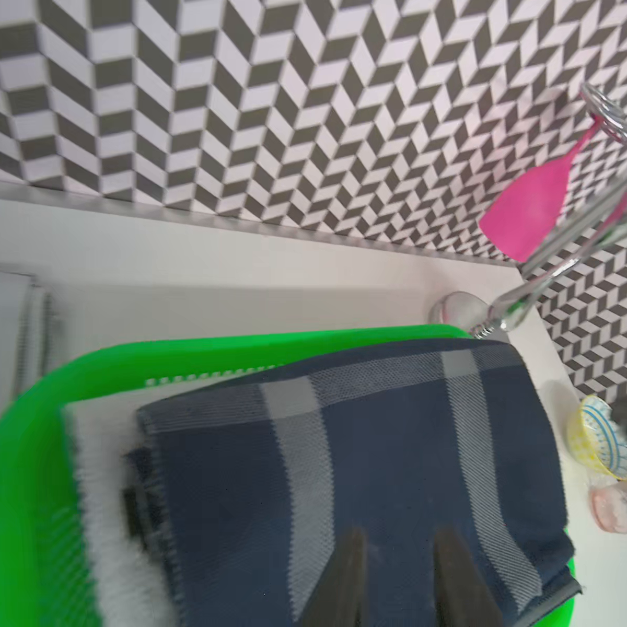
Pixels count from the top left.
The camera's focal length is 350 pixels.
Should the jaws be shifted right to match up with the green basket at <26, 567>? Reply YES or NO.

NO.

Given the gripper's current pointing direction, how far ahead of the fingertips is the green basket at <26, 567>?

2.2 cm.

